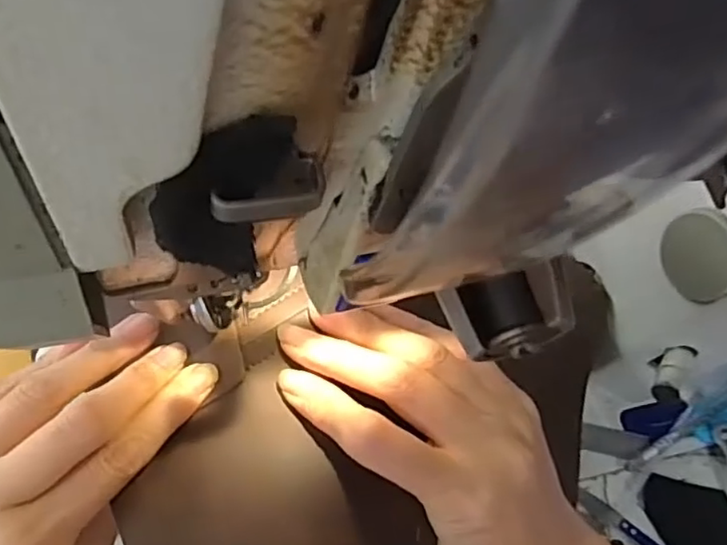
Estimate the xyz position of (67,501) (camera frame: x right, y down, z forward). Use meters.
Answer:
(-0.092, 0.071, 0.175)

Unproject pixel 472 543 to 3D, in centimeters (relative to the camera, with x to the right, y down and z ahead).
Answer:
(3.7, 9.5, 21.2)

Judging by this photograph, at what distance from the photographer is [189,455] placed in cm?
20.3

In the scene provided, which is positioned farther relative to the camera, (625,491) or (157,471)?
(625,491)

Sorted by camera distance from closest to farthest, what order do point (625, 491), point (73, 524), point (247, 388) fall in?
point (73, 524) → point (247, 388) → point (625, 491)

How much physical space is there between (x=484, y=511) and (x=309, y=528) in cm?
5.7

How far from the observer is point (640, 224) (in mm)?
384

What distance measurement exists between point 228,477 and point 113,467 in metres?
0.038

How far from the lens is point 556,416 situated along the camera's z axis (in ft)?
1.286

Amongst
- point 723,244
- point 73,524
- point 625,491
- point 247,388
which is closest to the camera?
point 73,524

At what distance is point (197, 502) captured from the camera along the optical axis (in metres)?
0.192

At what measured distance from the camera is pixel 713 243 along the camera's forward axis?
34.8cm

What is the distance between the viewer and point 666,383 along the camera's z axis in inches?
14.90

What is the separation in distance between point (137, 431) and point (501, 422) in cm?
12.5

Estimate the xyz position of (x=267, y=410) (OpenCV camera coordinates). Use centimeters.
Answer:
(-3.5, 5.1, 21.9)

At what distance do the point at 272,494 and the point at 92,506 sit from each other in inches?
2.30

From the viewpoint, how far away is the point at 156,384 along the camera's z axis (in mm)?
204

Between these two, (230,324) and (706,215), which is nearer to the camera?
(230,324)

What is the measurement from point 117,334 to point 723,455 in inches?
16.14

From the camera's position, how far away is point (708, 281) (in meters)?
0.356

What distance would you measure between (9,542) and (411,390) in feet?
0.440

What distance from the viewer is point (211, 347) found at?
22.9 cm

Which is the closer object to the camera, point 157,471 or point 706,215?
point 157,471
